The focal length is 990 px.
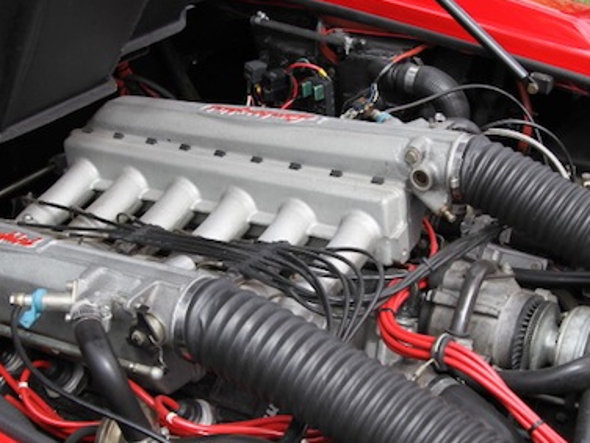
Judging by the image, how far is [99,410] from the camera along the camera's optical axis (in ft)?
4.94

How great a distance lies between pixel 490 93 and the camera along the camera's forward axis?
2.48 metres

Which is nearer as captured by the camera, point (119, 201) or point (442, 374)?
point (442, 374)

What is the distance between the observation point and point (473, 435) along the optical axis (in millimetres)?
1400

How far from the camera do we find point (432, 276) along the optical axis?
1888 mm

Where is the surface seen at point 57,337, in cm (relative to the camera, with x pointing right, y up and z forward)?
(-42, -20, 174)

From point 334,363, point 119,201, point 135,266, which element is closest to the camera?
point 334,363

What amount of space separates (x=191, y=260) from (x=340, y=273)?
307mm

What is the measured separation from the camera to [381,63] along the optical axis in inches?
101

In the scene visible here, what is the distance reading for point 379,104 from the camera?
2.52 metres

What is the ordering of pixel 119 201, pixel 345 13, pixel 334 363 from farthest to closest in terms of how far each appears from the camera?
1. pixel 345 13
2. pixel 119 201
3. pixel 334 363

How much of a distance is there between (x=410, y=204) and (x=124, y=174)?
68 centimetres

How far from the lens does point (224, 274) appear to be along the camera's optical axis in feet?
5.99

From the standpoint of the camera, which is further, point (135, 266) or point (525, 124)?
point (525, 124)

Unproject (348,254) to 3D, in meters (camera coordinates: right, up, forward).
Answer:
(0.10, -0.06, 1.81)

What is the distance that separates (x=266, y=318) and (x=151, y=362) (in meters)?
0.27

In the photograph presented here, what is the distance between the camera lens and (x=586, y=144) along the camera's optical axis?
2.42 meters

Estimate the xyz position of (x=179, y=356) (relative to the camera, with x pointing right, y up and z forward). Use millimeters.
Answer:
(-192, -224, 1643)

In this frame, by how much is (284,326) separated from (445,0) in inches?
46.5

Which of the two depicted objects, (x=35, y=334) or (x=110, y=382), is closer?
(x=110, y=382)

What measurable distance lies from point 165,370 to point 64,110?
2.31ft

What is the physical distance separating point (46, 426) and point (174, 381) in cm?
24

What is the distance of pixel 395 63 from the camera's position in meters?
2.53
